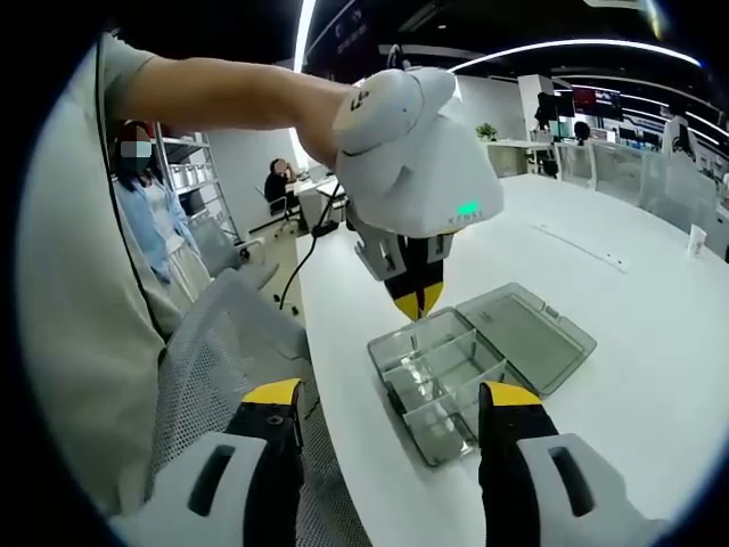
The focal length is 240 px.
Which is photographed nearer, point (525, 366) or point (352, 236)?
point (525, 366)

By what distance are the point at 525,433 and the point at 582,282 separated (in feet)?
1.319

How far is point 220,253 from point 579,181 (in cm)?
304.6

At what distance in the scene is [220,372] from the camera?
0.728 feet

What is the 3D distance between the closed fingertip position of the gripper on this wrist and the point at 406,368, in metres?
0.121

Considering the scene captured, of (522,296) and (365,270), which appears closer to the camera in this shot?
(522,296)

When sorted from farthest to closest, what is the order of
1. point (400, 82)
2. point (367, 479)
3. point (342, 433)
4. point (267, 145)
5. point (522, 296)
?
point (267, 145) > point (522, 296) > point (342, 433) > point (367, 479) > point (400, 82)

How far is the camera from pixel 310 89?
12.6 cm

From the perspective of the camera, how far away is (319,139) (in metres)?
0.135

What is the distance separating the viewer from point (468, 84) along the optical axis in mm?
3579

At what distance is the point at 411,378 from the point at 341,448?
0.117 meters

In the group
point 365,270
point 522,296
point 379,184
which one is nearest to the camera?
point 379,184

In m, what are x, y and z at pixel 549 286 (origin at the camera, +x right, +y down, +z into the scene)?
(0.282, 0.014, 0.336)

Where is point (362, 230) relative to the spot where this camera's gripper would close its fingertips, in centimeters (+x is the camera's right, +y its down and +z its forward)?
(-2.5, -8.7, 3.4)

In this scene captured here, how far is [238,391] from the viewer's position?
0.769ft

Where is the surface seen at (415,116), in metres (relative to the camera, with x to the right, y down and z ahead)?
(0.011, -0.054, 0.067)

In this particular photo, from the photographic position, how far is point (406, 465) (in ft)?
0.590

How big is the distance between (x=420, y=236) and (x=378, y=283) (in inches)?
14.17

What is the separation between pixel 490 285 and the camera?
1.250 feet

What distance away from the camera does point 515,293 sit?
0.317 m

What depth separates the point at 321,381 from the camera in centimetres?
29.1

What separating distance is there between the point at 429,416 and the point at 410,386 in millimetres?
62

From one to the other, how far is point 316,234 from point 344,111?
0.719 metres

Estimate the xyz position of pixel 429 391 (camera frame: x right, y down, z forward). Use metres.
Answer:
(0.054, 0.129, 0.249)

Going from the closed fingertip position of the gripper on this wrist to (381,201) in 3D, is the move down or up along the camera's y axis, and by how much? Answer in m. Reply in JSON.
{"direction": "up", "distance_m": 0.087}

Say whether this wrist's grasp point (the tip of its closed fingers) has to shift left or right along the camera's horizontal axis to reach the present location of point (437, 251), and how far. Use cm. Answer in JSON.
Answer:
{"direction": "right", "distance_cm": 3.5}

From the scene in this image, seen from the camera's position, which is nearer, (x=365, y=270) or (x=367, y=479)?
(x=367, y=479)
